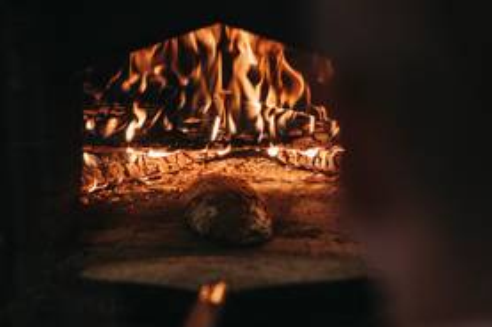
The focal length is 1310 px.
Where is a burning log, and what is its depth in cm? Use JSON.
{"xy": [190, 162], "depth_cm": 311.6}
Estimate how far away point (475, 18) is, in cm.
138.1
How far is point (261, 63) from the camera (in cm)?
306.9
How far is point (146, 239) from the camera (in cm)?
277.0
